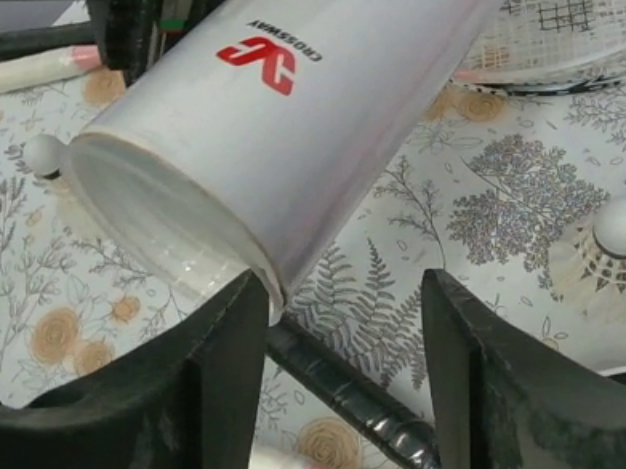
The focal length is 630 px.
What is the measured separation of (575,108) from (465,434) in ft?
1.106

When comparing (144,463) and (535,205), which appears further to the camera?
(535,205)

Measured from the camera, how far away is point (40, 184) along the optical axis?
514 mm

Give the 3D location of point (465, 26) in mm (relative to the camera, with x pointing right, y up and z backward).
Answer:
(44, 61, -178)

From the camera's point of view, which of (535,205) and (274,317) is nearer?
(274,317)

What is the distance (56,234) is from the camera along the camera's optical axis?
486 millimetres

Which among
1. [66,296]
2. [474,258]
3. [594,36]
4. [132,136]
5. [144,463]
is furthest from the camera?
[66,296]

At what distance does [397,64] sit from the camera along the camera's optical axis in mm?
159

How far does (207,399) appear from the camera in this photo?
93 millimetres

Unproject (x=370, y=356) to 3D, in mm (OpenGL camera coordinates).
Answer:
(34, -70, -364)

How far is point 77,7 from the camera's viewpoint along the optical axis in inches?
23.74

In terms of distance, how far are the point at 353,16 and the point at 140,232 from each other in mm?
77

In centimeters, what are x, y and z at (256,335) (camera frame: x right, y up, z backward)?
(-1.2, -2.1, -13.6)

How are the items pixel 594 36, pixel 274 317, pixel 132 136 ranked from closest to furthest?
pixel 132 136 → pixel 274 317 → pixel 594 36

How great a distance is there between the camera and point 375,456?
34.0 cm

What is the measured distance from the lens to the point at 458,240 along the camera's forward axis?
37.3 centimetres

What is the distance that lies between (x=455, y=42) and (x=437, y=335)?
3.63 inches

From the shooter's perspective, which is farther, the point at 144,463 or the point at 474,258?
the point at 474,258

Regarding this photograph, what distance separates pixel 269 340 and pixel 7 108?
0.370m

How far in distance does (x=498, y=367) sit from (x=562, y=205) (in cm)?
30.1

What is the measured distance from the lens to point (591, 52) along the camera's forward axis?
39.1cm

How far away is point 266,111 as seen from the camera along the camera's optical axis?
0.458ft

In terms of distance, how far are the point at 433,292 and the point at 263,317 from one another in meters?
0.039
